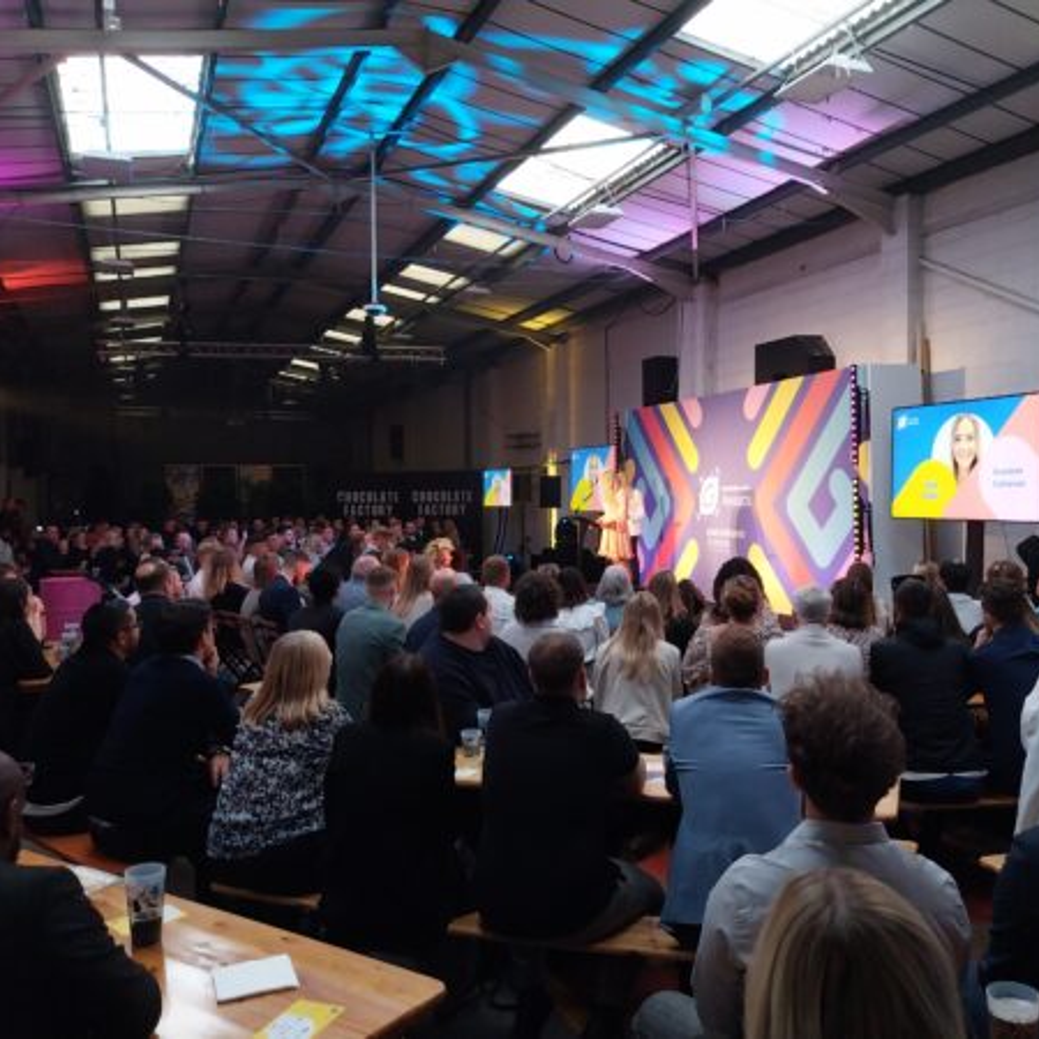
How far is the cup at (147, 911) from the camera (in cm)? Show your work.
Opposite edges: (145, 862), (145, 949)
True span ≈ 17.3 cm
Apparent span = 949 - 862 = 87 px
Focal length ≈ 1040 px
Depth = focal length × true span / apparent span = 1040 × 17.3 / 87 = 206.8 cm
